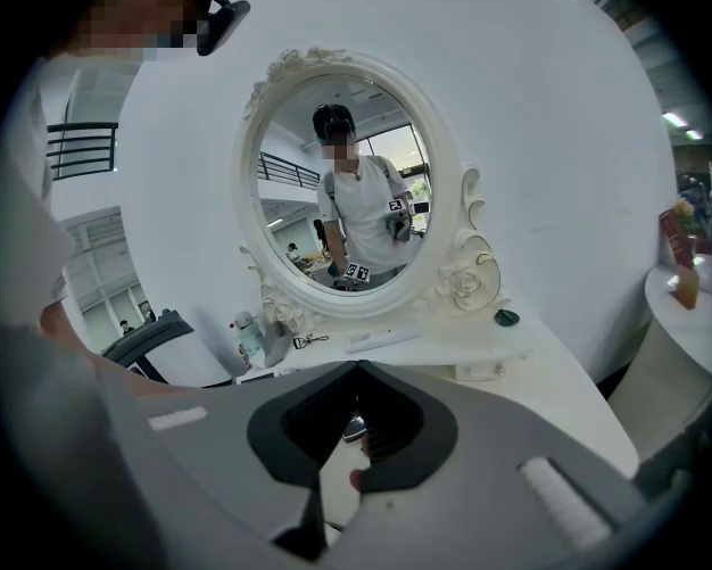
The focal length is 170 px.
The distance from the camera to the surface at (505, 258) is 11.6 inches.
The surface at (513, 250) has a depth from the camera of 11.2 inches.
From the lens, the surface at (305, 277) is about 19.0 inches away.
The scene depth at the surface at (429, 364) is 11.9 inches.
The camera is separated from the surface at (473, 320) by 13.6 inches.
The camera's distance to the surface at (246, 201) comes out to 15.7 inches.
